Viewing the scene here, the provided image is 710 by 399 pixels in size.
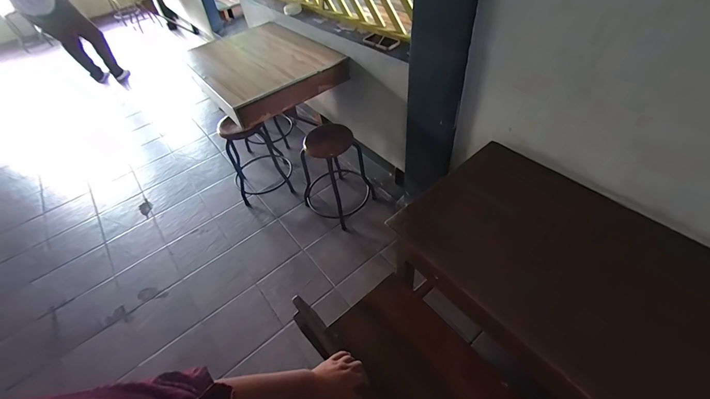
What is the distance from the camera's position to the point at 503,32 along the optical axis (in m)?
0.79

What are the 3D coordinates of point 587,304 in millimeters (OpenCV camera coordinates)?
(851, 384, 1104)

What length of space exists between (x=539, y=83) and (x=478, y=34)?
0.21 metres

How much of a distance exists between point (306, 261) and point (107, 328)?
1006 mm

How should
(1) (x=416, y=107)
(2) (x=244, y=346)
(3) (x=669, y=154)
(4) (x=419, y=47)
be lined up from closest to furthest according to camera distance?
(3) (x=669, y=154) → (4) (x=419, y=47) → (1) (x=416, y=107) → (2) (x=244, y=346)

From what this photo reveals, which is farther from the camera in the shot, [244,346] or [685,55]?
[244,346]

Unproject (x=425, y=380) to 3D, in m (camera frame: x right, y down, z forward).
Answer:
(0.179, 0.459, 0.767)

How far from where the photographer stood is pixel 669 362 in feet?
3.01

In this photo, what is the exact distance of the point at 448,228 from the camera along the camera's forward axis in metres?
1.09

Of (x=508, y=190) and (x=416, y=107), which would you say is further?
(x=416, y=107)

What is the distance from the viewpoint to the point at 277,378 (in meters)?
0.48

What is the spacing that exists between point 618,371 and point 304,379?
3.634ft

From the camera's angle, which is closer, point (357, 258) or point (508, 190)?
point (508, 190)

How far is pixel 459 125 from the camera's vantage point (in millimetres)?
1085

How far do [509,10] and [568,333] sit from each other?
1120mm

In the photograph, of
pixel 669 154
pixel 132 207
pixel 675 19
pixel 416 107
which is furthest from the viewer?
pixel 132 207

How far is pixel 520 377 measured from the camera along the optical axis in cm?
118.1

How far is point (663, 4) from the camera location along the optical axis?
58.1 cm

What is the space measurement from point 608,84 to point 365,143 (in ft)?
3.70

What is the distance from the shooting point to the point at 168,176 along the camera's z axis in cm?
218.1

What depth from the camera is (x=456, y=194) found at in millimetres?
1058

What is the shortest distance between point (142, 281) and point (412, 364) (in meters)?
1.51

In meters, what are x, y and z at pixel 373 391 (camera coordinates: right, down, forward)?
(0.047, 0.495, 0.779)
